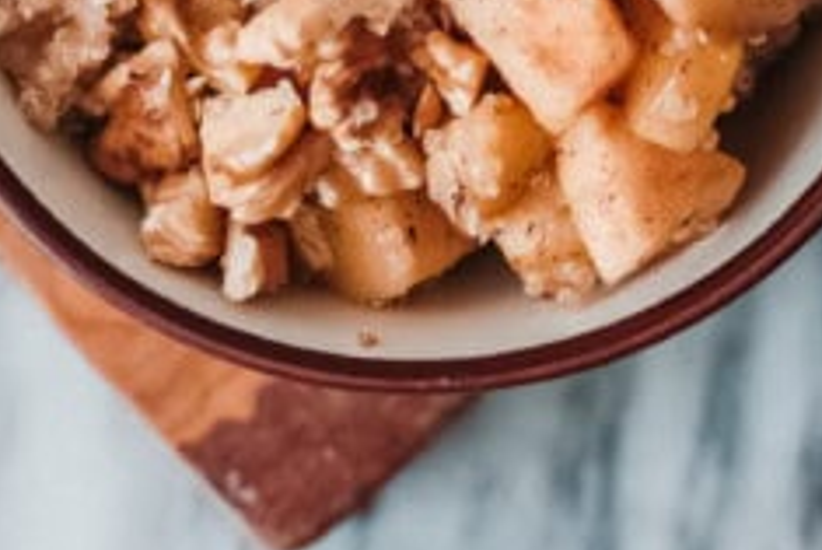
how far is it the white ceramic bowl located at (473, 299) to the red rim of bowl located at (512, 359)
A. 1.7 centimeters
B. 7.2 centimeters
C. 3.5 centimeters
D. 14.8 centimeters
A
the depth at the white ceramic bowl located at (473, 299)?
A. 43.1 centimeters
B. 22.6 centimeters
A
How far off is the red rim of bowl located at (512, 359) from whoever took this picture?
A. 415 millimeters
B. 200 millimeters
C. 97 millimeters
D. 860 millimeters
A
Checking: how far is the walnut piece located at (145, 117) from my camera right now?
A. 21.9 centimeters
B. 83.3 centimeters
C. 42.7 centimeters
C
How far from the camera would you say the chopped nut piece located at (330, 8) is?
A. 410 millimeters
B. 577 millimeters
A
